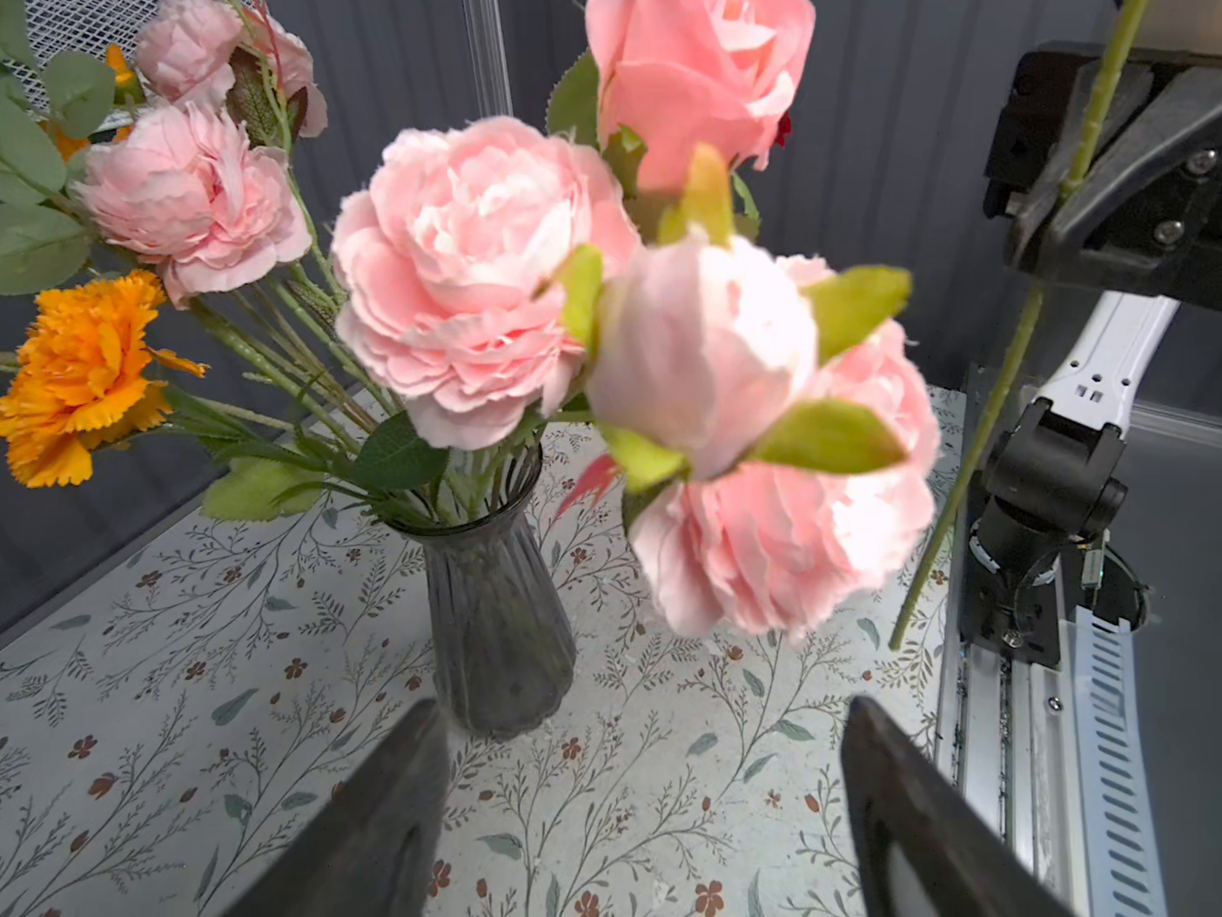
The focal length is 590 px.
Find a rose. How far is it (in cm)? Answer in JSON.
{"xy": [480, 204], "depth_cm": 12.1}
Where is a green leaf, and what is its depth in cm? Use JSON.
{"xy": [10, 251], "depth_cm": 21.2}
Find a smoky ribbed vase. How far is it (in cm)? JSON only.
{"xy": [504, 646], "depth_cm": 37.5}
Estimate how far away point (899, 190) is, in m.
0.705
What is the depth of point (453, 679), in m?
0.399
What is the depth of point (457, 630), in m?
0.369
